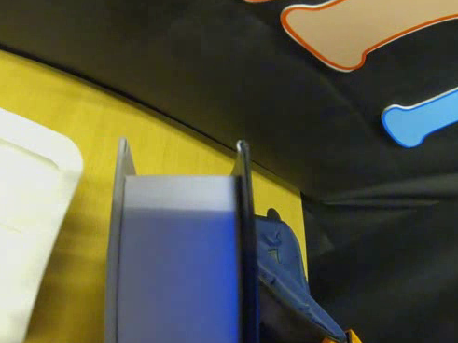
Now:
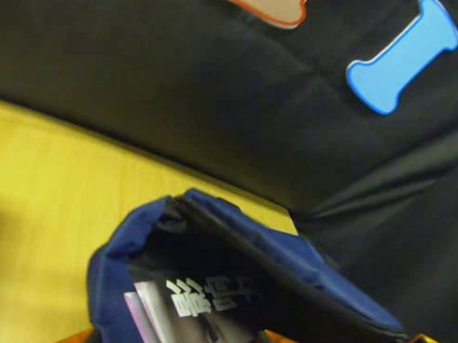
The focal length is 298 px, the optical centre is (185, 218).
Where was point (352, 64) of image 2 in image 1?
[390, 107]
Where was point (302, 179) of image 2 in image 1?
[317, 177]
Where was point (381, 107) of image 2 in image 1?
[404, 142]
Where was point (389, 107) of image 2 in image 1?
[412, 143]
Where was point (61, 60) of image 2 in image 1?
[117, 56]
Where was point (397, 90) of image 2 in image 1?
[425, 133]
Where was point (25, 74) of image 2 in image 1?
[79, 60]
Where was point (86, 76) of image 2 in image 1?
[139, 73]
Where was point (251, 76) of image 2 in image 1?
[294, 99]
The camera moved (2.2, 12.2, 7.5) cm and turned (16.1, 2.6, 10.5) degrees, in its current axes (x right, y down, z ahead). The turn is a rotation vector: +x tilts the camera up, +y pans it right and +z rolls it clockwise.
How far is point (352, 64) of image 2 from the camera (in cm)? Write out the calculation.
In image 1: (390, 107)
Lens distortion: too large to triangulate
Estimated depth ≈ 35.0 cm
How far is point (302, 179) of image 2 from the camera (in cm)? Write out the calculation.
In image 1: (317, 177)
Lens distortion: too large to triangulate
Estimated depth ≈ 61.2 cm
